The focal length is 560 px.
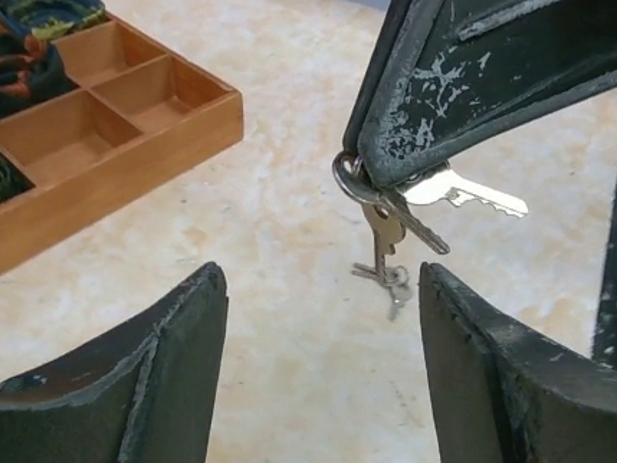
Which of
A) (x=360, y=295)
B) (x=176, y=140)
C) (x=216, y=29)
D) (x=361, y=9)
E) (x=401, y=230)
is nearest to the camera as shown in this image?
(x=401, y=230)

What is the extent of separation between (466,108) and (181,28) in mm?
568

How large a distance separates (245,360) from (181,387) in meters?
0.242

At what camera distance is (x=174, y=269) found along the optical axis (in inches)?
15.23

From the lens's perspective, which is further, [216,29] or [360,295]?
[216,29]

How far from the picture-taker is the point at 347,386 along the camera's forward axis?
1.098ft

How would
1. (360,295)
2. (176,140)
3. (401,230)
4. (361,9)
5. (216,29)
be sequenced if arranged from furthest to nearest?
1. (361,9)
2. (216,29)
3. (176,140)
4. (360,295)
5. (401,230)

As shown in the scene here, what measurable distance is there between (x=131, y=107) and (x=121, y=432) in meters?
0.453

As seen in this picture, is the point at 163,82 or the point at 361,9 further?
the point at 361,9

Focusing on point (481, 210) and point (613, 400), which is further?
point (481, 210)

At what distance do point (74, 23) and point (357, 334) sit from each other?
37.8 centimetres

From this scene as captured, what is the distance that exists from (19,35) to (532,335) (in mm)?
506

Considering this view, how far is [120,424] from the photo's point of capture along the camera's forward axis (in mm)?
75

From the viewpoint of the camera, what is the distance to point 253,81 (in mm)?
556

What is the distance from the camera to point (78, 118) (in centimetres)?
45.5

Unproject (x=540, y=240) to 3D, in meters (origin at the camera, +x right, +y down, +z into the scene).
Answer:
(0.177, 0.007, 0.426)

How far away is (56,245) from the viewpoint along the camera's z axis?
396 mm

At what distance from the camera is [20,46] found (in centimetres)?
46.3

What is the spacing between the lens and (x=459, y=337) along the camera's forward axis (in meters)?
0.103

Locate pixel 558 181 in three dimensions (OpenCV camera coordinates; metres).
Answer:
(0.215, -0.043, 0.475)

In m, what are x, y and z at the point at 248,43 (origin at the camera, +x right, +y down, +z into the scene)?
(-0.066, -0.205, 0.607)

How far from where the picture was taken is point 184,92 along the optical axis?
0.505 meters

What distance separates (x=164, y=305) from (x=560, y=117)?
1.730 feet
